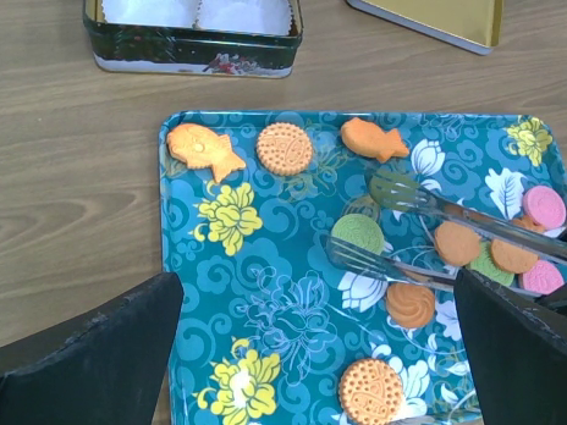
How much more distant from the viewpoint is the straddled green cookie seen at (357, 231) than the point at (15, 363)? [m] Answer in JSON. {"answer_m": 0.305}
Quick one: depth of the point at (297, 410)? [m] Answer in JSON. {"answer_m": 0.335}
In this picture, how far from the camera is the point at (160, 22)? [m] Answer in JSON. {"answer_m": 0.418}
